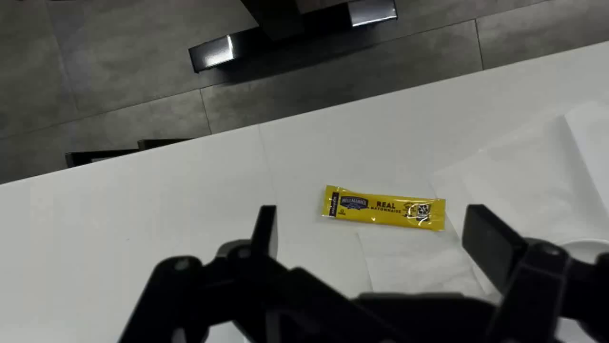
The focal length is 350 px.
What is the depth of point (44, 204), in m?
0.36
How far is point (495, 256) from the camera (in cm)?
13.4
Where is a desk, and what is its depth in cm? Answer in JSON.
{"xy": [142, 238], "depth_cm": 34.7}
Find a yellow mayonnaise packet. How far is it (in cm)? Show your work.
Position in the image: (384, 208)
Edges: (323, 201), (445, 215)
Size in the image = √((445 − 323)² + (215 − 201)²) = 123 px
Real size ≈ 10.9 cm
Distance = focal length × real size / size in the image = 350 × 10.9 / 123 = 31.0 cm
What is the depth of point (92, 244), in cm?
35.5
